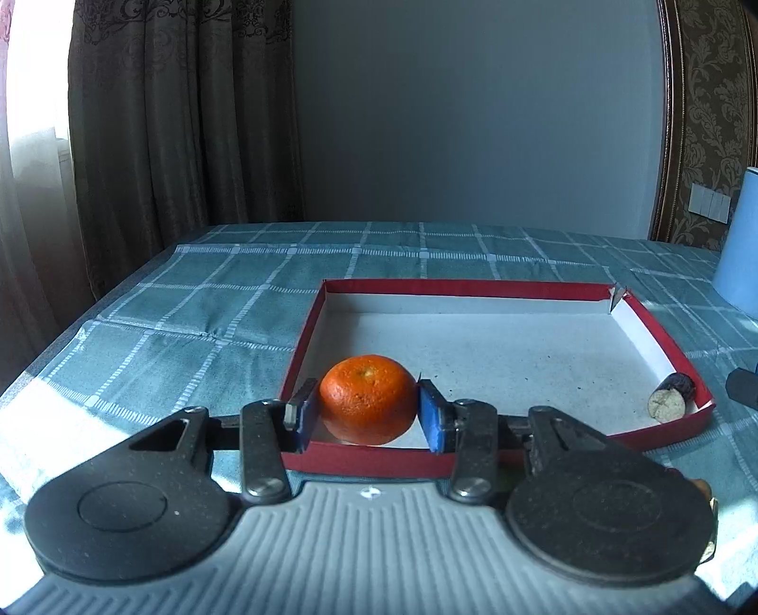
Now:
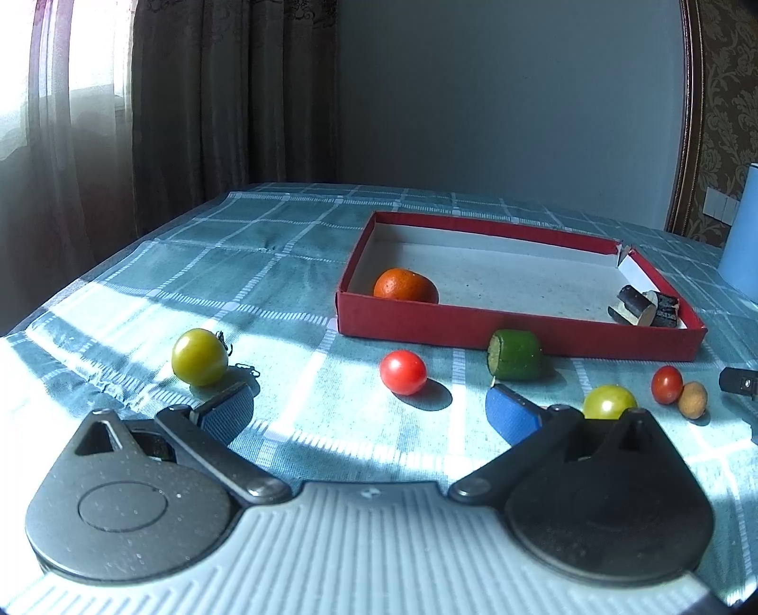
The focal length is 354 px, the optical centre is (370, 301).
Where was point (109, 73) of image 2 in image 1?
[51, 115]
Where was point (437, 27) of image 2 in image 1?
[397, 34]
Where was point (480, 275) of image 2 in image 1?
[452, 356]
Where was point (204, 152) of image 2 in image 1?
[156, 192]
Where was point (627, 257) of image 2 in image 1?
[621, 301]
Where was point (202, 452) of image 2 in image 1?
on the gripper
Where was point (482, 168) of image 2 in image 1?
[453, 181]
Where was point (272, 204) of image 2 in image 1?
[220, 259]
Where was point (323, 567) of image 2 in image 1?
on the gripper
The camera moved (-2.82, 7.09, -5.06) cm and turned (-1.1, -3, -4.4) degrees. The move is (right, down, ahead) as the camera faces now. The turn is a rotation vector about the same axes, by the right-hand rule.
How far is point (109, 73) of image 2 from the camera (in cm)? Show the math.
Same point in image 1: (51, 115)
Lens distortion: too large to triangulate
Depth by eye: about 49.6 cm
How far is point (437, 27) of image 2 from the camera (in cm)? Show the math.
Same point in image 1: (397, 34)
Lens distortion: too large to triangulate
Depth by eye: about 94.9 cm
